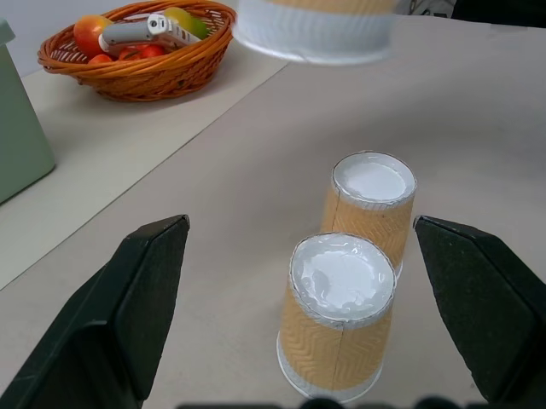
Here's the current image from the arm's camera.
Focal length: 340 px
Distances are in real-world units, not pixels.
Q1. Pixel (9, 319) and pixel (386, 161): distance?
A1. About 0.293 m.

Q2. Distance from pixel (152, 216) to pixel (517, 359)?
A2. About 0.294 m.

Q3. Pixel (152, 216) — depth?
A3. About 0.310 m.

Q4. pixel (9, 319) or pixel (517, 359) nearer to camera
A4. Pixel (517, 359).

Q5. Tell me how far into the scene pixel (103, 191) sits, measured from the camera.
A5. About 0.341 m.

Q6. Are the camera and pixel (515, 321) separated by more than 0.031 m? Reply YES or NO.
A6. YES.

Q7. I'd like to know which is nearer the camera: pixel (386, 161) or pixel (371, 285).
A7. Pixel (371, 285).

